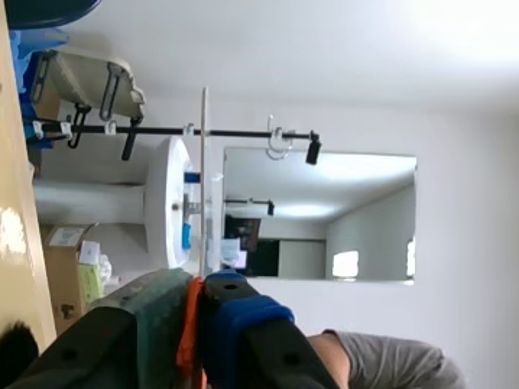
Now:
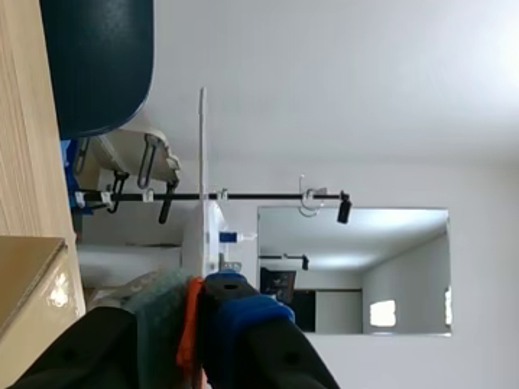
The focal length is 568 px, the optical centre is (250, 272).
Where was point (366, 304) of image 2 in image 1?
[330, 254]
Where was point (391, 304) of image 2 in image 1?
[354, 254]
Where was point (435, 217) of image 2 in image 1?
[404, 165]
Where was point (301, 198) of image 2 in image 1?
[269, 137]
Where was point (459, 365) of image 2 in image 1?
[418, 312]
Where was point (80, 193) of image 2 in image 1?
[38, 122]
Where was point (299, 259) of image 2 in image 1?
[265, 205]
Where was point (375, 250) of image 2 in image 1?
[341, 199]
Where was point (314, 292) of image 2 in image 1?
[278, 241]
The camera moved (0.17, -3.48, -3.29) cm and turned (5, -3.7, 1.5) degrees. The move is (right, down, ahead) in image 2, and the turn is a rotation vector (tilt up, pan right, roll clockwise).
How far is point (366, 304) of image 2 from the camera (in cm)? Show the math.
Same point in image 1: (330, 254)
Lens distortion: small
With the camera's turn undone = (330, 254) rotated by (-5, 3.7, -1.5) degrees = (368, 301)
Shift in y = 301 − 304 = -3 px, too small to triangulate
Depth by eye ≈ 301.9 cm
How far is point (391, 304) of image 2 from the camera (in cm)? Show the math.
Same point in image 1: (354, 254)
Lens distortion: small
With the camera's turn undone = (354, 254) rotated by (-5, 3.7, -1.5) degrees = (393, 300)
Shift in y = 300 − 304 = -4 px, too small to triangulate
Depth by eye ≈ 309.2 cm
